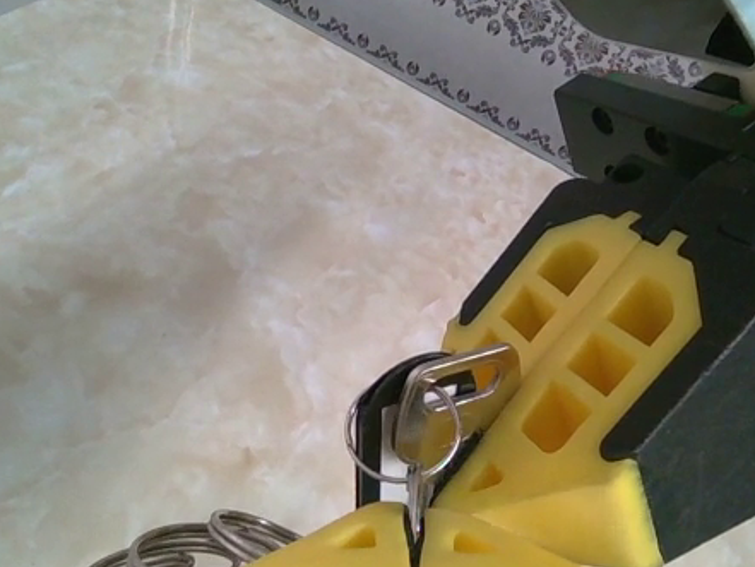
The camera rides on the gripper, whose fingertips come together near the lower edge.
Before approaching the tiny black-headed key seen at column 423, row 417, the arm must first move 1 millimetre to the right and 7 millimetres up.
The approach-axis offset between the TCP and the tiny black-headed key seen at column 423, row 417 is 20 millimetres.
